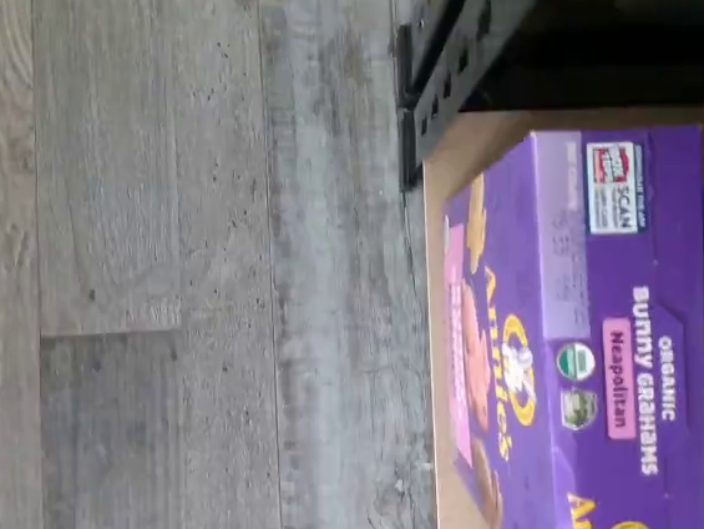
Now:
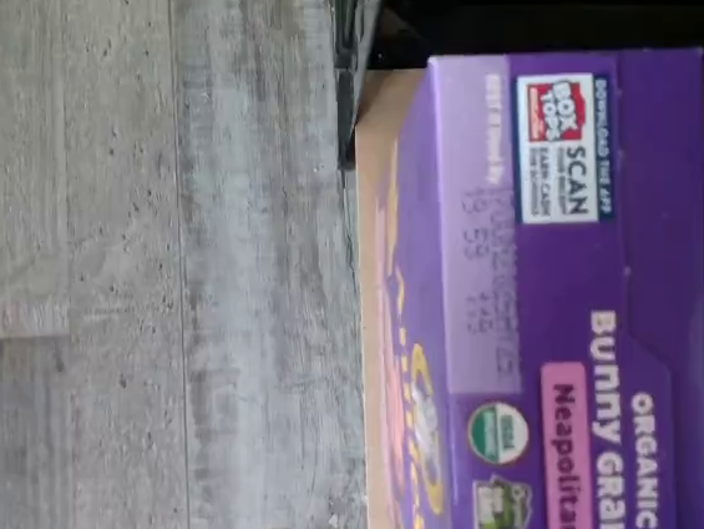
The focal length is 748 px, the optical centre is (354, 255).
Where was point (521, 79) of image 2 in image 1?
[589, 145]
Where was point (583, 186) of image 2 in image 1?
[628, 210]
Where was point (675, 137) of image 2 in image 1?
[684, 181]
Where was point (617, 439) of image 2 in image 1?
[650, 365]
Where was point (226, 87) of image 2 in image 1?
[307, 125]
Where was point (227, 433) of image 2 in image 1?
[310, 411]
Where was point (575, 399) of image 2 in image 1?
[623, 341]
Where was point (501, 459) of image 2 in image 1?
[578, 377]
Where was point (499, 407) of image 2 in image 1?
[576, 346]
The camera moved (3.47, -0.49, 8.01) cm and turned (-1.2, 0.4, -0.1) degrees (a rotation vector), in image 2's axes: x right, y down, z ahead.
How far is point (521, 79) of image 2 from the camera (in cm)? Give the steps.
Same point in image 1: (589, 145)
Lens distortion: small
Corrected for the turn = (589, 145) rotated by (1.2, -0.4, 0.1) degrees = (584, 130)
Shift in x = 584 - 521 = 63 px
Pixels from centre = 584 - 354 = 230 px
Depth = (focal length * move right - pixels from centre * move ahead) / shift = (748 * 3.47 - 230 * 8.01) / 63 = (2595.56 - 1842.3) / 63 = 753.26 / 63 = 12.0 cm
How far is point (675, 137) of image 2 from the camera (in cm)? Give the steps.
Same point in image 1: (684, 181)
Lens distortion: small
Corrected for the turn = (684, 181) rotated by (1.2, -0.4, 0.1) degrees = (679, 166)
Shift in y = 166 - 137 = 29 px
Pixels from centre = 166 - 255 = -89 px
Depth = (focal length * move down - pixels from centre * move ahead) / shift = (748 * (-0.49) - (-89) * 8.01) / 29 = (-366.52 - (-712.89)) / 29 = 346.37 / 29 = 11.9 cm
